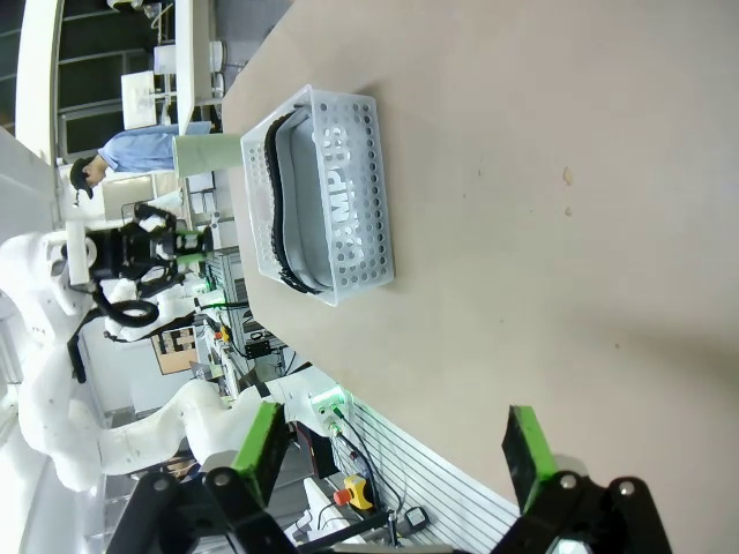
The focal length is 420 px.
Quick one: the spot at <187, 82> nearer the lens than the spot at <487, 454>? No.
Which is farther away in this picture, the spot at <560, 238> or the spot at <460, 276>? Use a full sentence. Of the pair the spot at <560, 238> and the spot at <460, 276>, the one farther out is the spot at <460, 276>.
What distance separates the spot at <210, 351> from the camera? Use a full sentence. The camera sees the spot at <210, 351> at a depth of 2824 millimeters.
